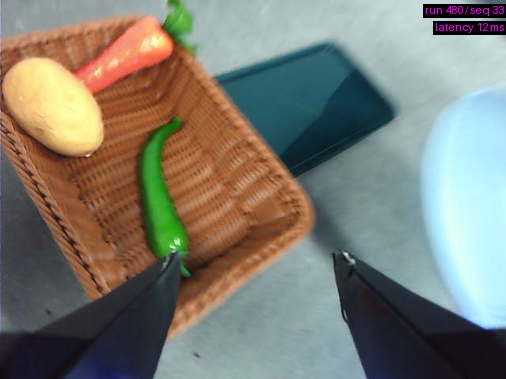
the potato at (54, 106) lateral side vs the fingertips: left
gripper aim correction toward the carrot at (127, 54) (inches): 5.0 left, then 2.9 up
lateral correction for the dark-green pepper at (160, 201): left
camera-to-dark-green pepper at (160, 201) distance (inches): 12.3
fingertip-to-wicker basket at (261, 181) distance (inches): 8.6
